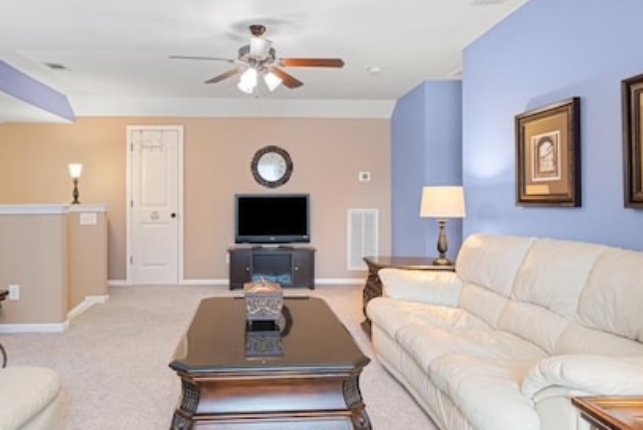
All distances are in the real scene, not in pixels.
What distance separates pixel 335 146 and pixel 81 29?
3.82 metres

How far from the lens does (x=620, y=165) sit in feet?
8.65

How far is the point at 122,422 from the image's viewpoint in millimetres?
2408

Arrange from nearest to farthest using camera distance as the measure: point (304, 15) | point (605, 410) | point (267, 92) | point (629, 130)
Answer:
point (605, 410) < point (629, 130) < point (304, 15) < point (267, 92)

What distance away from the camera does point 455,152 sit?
540cm

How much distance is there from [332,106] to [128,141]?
115 inches

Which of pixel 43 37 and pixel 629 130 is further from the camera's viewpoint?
pixel 43 37

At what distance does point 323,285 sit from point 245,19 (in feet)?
13.0

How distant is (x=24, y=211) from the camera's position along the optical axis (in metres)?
3.92

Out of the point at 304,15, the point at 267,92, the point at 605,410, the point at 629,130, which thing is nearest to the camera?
the point at 605,410

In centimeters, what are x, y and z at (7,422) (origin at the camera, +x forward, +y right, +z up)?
(151, -110, -72)

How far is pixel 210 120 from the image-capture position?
635cm

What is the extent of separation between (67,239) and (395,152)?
171 inches

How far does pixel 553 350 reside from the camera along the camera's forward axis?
239cm

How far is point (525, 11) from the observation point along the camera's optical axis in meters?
3.39

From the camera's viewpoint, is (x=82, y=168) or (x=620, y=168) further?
(x=82, y=168)

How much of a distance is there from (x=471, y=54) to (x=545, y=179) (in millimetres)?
1549

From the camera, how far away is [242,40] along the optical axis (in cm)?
388

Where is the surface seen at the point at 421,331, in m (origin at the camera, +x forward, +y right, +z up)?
(2.69, 0.55, -0.65)

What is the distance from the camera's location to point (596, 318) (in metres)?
2.21

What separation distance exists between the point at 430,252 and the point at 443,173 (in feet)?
2.98

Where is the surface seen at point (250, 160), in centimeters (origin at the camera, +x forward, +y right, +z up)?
(648, -104, 78)
